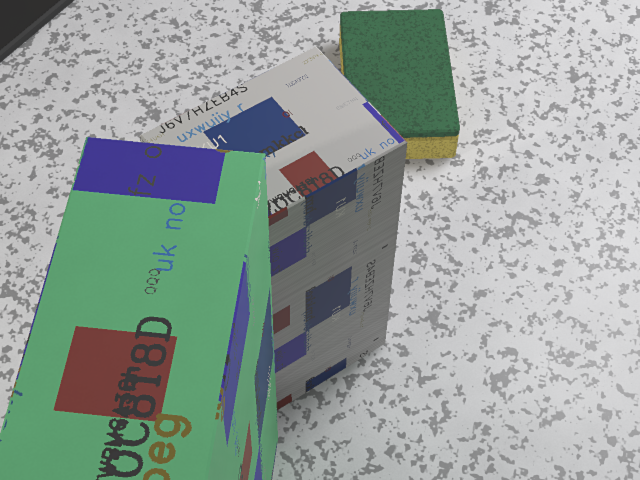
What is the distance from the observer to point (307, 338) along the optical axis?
0.547 meters

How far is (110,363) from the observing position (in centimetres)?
34.9

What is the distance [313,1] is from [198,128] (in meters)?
0.293

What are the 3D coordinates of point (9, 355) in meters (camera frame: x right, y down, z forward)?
(-0.157, 0.058, 0.602)

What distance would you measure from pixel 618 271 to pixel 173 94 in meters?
0.274

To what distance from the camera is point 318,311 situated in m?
0.534

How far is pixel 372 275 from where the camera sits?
541mm

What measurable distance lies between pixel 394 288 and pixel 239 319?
26.6 centimetres

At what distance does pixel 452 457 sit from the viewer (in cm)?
57.2

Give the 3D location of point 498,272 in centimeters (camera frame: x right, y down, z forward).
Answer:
(9.5, 1.7, 63.3)

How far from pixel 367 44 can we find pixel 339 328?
20.3 cm

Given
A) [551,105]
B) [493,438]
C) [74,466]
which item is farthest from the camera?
[551,105]

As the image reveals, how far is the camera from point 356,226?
0.498 metres

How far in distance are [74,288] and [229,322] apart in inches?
1.94

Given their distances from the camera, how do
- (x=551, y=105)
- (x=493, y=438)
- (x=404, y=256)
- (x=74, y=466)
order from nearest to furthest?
(x=74, y=466)
(x=493, y=438)
(x=404, y=256)
(x=551, y=105)

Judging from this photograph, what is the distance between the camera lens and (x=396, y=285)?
627mm

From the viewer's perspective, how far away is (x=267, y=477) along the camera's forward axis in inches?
21.08

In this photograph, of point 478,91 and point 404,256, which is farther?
point 478,91

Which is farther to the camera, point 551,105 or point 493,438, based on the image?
point 551,105

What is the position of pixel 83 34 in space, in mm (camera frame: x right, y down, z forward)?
(-144, -125, 728)

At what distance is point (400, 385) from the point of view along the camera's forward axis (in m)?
0.594

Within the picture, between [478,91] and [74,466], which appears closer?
[74,466]
